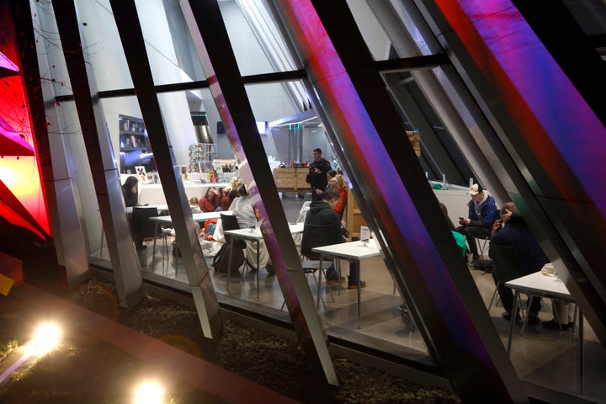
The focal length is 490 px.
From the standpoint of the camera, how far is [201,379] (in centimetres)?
358

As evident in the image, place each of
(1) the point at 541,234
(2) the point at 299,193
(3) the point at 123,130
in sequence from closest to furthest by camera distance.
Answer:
(1) the point at 541,234, (3) the point at 123,130, (2) the point at 299,193

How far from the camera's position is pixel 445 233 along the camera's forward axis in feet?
9.32

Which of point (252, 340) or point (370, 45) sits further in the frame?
point (370, 45)

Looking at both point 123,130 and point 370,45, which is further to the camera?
point 123,130

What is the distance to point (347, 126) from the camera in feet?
11.1

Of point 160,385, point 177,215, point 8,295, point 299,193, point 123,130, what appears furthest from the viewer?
point 299,193

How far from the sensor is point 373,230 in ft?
13.0

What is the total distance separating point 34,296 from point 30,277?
2.84ft

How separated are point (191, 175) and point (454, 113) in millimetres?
9128

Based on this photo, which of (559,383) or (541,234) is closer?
(541,234)

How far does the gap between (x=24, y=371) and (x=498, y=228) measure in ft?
17.4

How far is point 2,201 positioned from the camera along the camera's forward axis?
6984 mm

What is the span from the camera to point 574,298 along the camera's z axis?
3031 mm

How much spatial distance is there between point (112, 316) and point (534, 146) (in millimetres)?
4687

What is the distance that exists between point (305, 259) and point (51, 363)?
13.9 feet

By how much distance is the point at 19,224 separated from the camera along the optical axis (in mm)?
7047

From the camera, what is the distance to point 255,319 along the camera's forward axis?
5039mm

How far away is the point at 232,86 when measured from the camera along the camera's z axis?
375 centimetres

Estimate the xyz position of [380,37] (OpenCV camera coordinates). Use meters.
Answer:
(1.02, -2.17, 6.50)

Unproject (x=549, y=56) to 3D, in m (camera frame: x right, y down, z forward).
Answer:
(1.05, -0.62, 2.11)

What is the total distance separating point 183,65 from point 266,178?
14.2m

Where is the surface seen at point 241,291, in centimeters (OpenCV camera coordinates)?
(-78, 113, 623)
